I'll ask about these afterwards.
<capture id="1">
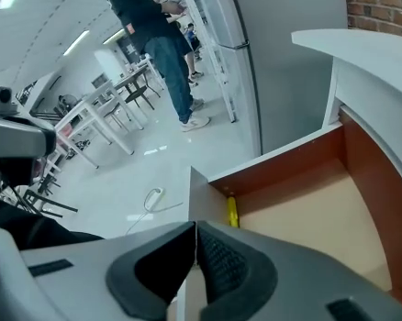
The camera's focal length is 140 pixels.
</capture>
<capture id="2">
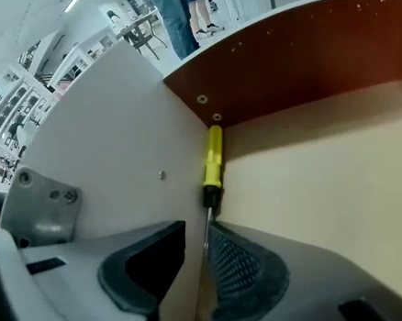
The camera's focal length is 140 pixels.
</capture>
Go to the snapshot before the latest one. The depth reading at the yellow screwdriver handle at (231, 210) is 12.1 inches.
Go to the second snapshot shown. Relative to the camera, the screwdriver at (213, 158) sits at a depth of 6.3 inches.
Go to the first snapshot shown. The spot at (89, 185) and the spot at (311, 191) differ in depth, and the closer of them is the spot at (311, 191).
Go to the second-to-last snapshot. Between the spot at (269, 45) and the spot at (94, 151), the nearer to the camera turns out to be the spot at (269, 45).
